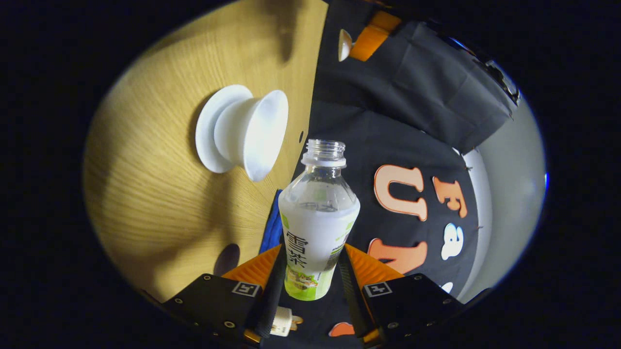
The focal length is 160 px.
Prompt: Checking: how far is point (369, 80) from my camera right now? Tell me briefly.
Response: 57.3 centimetres or so.

Prompt: Checking: how far is point (395, 211) from my camera right now? Tell me briefly.
Response: 56.0 centimetres or so.

Prompt: Checking: how far is point (328, 275) from my camera right now? Tell me briefly.
Response: 11.8 centimetres or so.

Prompt: Checking: how far is point (394, 178) from my camera right now? Tell me briefly.
Response: 63.5 centimetres or so.

Prompt: Checking: how far is point (319, 95) from my camera right now? Tell me briefly.
Response: 65.8 centimetres or so.

Prompt: Checking: how far is point (387, 158) from my camera right now? Tell me briefly.
Response: 67.9 centimetres or so.

